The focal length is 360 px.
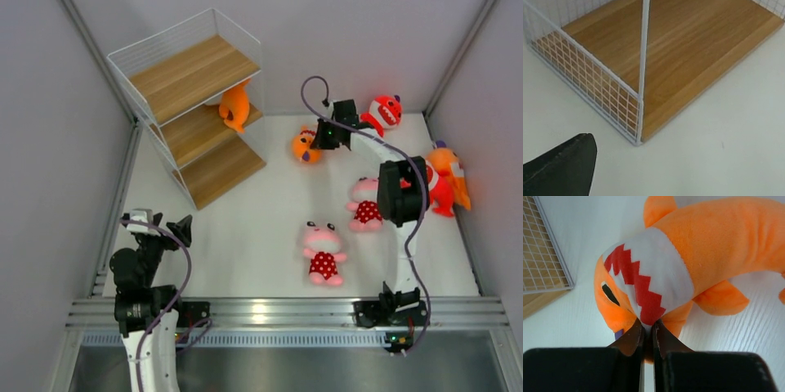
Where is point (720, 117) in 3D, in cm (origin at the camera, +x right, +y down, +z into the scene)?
(7.8, 2.2, 41.9)

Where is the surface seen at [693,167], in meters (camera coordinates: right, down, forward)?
(0.041, 0.073, 0.377)

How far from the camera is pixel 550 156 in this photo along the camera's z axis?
0.118m

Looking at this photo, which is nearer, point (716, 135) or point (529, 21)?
point (716, 135)

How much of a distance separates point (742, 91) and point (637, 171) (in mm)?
167

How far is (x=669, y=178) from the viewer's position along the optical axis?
1.209 ft

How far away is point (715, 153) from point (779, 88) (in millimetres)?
135

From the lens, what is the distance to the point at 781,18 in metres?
0.516

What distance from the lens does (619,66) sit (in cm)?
43.7

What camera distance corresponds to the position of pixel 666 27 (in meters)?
0.486

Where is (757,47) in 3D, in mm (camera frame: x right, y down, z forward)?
(144, -70, 492)

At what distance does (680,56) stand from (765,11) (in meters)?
0.168

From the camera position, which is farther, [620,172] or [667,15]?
[667,15]

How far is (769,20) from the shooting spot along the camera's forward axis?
1.678 ft

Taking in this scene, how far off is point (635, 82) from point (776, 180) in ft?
0.621

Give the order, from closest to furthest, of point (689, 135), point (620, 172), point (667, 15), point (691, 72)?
point (620, 172), point (689, 135), point (691, 72), point (667, 15)

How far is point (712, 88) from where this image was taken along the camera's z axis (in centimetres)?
44.4

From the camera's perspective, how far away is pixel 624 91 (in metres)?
0.405

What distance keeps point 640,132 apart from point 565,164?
0.809 ft

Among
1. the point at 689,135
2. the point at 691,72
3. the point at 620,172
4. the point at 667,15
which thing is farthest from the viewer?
the point at 667,15

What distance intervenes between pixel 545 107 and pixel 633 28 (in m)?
0.155

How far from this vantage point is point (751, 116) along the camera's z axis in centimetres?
42.2

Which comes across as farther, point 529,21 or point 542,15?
point 529,21
